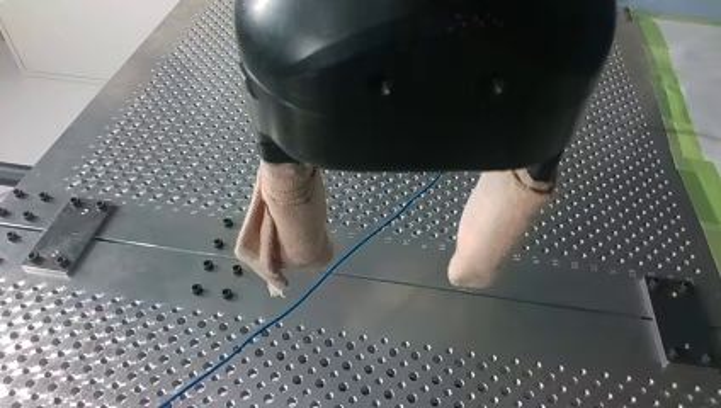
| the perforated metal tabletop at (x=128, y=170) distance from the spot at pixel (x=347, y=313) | 330 millimetres |
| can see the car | No |
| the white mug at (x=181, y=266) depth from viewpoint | White mug not visible |
